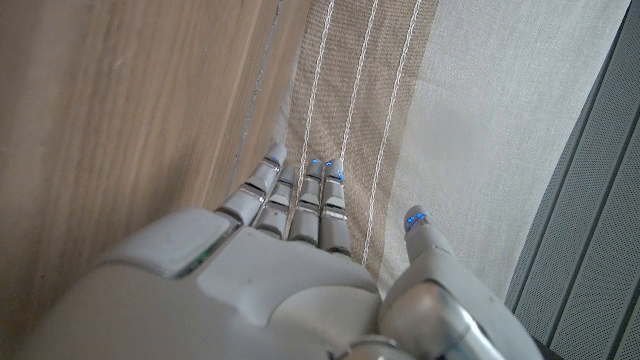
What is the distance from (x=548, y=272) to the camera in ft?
3.62

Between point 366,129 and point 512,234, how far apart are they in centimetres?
53.4

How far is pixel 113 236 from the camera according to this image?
132 mm

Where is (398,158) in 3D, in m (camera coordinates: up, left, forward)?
(0.076, -0.208, 0.624)

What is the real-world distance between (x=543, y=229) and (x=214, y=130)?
1570 millimetres

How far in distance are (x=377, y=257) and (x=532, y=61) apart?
65.4cm

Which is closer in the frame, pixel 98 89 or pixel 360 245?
pixel 98 89

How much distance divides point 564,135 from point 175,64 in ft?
3.06

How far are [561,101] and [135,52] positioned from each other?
0.93m

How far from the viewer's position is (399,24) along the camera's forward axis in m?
0.58

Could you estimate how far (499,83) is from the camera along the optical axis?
0.61m

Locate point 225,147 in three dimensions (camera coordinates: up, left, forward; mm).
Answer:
(45, 118, 269)

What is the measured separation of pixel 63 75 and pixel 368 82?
59.3 cm

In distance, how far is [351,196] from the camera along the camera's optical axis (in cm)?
62.5

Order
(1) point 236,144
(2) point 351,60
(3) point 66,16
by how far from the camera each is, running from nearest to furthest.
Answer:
1. (3) point 66,16
2. (1) point 236,144
3. (2) point 351,60

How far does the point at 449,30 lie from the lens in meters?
0.59

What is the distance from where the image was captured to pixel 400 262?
0.66 m

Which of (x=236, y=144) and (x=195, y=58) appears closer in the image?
(x=195, y=58)

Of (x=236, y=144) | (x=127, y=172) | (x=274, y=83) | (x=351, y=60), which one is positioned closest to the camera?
(x=127, y=172)

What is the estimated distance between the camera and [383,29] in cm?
57.5

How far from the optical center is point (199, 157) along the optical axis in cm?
21.0

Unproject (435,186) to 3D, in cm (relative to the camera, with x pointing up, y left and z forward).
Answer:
(0.4, -32.1, 64.2)

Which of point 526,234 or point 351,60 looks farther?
point 526,234
